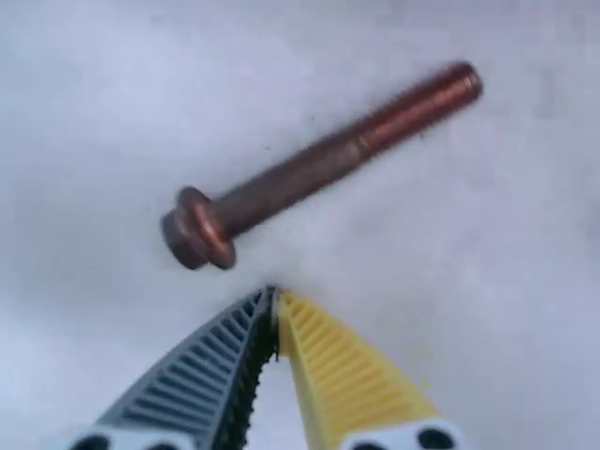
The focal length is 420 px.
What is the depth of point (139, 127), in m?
0.114
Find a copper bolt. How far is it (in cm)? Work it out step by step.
Pixel: (319, 169)
Endpoints: (168, 245), (452, 115)
Apparent size = sqrt((452 - 168)**2 + (245 - 115)**2) = 312 px
Actual size ~ 8.5 cm
Distance = focal length * actual size / apparent size = 420 * 8.5 / 312 = 11.4 cm
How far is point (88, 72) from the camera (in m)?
0.108
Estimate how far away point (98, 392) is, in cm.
15.1
